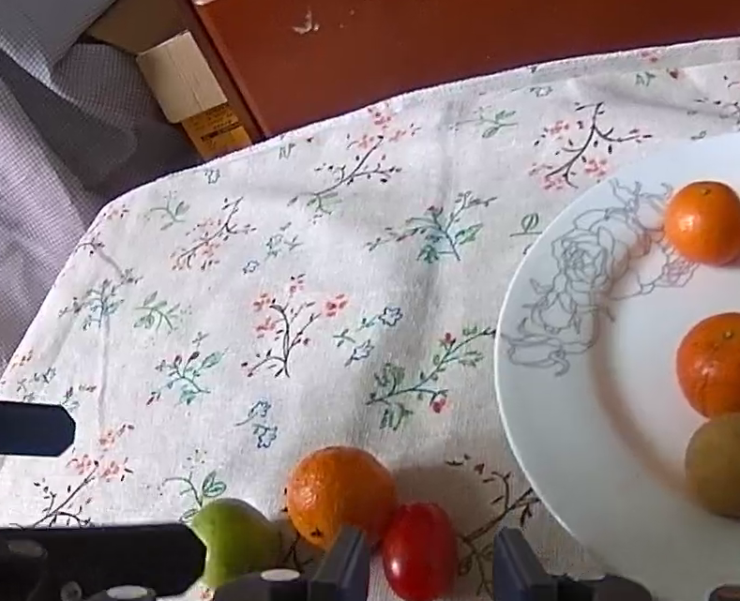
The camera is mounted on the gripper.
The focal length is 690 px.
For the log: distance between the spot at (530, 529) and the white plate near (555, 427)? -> 3.0 cm.
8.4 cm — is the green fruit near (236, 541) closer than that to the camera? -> No.
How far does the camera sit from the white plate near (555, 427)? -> 19.3 cm.
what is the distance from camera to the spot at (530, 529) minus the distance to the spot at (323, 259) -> -13.5 cm.
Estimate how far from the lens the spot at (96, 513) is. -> 26.4 cm.
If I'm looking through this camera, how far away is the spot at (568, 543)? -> 17.7 cm.
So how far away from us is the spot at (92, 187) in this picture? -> 57.9 cm.
